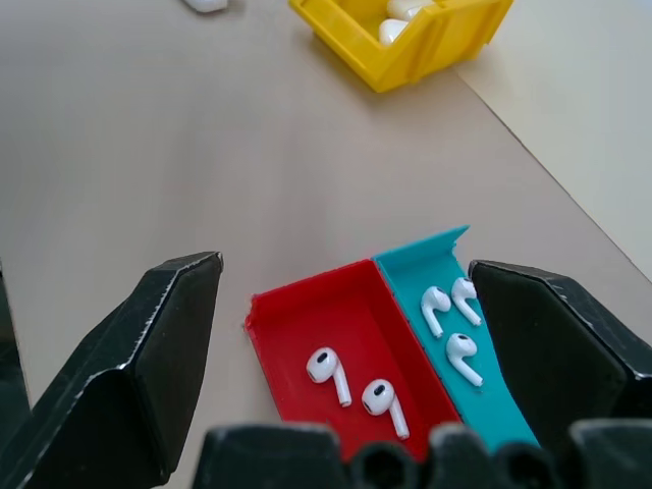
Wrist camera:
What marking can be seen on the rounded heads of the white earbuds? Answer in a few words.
Dark oval spots

Checking: how far is pixel column 193, row 272 from my camera right now? [inches] No need to be exact.
3 inches

distance from camera to the earbuds near column 339, row 380? [inches] No need to be exact.
8 inches

2 inches: is pixel column 167, row 472 farther than that from the camera?
yes

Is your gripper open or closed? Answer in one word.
Open

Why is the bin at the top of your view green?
The bin at the top of the view is yellow, not green.

Please report the distance between the lens and pixel column 457, row 283. [inches] No need to be exact.
10 inches

